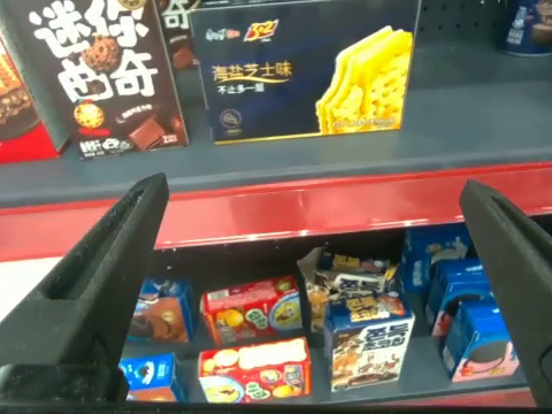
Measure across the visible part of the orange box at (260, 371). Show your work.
Physical size ≈ 14.4 cm
Edge pixels: (200, 380), (310, 365)
Size in the image = √((310 − 200)² + (380 − 365)²) = 111 px
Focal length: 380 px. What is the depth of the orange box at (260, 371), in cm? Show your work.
Distance = focal length × physical size / size in the image = 380 × 14.4 / 111 = 49.3 cm
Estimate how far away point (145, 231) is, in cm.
10.7
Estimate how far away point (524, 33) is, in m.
0.448
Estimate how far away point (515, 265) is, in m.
0.094
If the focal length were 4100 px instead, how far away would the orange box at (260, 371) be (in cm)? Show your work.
Distance = focal length × physical size / size in the image = 4100 × 14.4 / 111 = 531.9 cm
